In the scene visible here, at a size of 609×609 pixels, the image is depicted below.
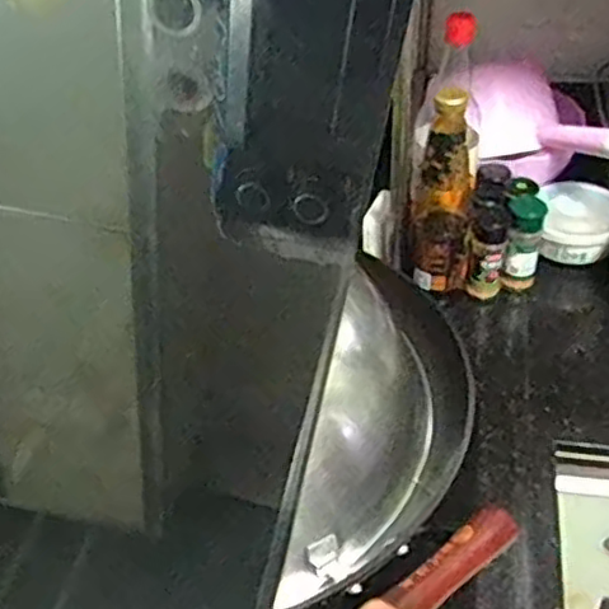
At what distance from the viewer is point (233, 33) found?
77.4 centimetres

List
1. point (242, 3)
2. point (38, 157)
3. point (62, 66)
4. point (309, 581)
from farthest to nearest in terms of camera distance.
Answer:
point (38, 157)
point (62, 66)
point (242, 3)
point (309, 581)

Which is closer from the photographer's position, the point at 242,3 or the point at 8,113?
the point at 242,3

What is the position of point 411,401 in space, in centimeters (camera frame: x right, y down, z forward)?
(8.5, 7.7, 64.4)

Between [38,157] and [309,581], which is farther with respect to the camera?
[38,157]

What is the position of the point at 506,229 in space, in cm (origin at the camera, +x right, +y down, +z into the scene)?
(22.4, -8.2, 91.1)

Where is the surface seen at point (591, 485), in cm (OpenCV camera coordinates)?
(29.1, 18.4, 82.2)

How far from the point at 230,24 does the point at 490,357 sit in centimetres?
42.8

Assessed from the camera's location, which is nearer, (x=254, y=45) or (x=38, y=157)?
(x=254, y=45)

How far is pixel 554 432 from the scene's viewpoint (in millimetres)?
801

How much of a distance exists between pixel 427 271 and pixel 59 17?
490mm

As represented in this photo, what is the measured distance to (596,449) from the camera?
0.787 meters

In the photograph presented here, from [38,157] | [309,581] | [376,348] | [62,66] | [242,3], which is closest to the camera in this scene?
[309,581]

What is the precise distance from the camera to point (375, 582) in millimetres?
509

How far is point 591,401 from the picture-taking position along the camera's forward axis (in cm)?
84.0

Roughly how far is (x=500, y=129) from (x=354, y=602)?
696 millimetres

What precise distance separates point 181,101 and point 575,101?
0.505 m

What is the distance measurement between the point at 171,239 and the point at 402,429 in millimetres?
520

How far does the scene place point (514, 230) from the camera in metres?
0.911

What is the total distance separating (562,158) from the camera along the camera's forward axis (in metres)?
0.994

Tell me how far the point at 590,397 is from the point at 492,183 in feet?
0.866

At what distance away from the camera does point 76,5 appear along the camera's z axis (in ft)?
2.864

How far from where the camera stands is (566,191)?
3.360 feet
